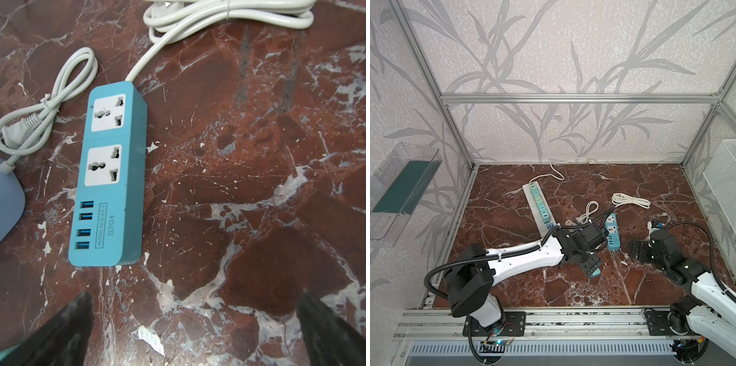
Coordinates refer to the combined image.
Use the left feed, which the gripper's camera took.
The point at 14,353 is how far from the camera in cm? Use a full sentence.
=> The picture puts the point at 14,353 at a depth of 6.6 centimetres.
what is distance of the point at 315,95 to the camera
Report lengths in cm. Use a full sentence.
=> The distance from the camera to the point at 315,95 is 18.1 centimetres.
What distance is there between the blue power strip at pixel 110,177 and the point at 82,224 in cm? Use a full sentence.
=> The Euclidean distance from the blue power strip at pixel 110,177 to the point at 82,224 measures 4.3 centimetres.
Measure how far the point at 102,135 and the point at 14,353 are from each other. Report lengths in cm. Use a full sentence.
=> The real-world distance between the point at 102,135 and the point at 14,353 is approximately 15.9 centimetres.
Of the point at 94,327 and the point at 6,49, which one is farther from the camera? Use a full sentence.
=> As for the point at 6,49 and the point at 94,327, the farther away is the point at 6,49.
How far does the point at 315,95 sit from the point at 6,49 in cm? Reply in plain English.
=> Straight-line distance, the point at 6,49 to the point at 315,95: 43.2 centimetres.
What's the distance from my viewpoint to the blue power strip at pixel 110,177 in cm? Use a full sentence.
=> The distance between the lens and the blue power strip at pixel 110,177 is 18.0 centimetres.
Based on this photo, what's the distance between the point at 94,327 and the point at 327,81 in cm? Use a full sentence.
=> The 3D distance between the point at 94,327 and the point at 327,81 comes to 29.0 centimetres.
